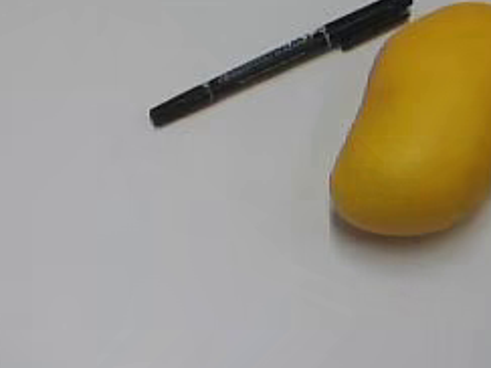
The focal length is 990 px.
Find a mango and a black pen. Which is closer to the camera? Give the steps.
Mango: at (453, 77), depth ≈ 37.6 cm
Black pen: at (350, 31), depth ≈ 45.3 cm
Comparison: 37.6 < 45.3
Answer: mango
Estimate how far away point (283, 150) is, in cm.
42.4
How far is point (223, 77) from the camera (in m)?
0.44
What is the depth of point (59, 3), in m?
0.46
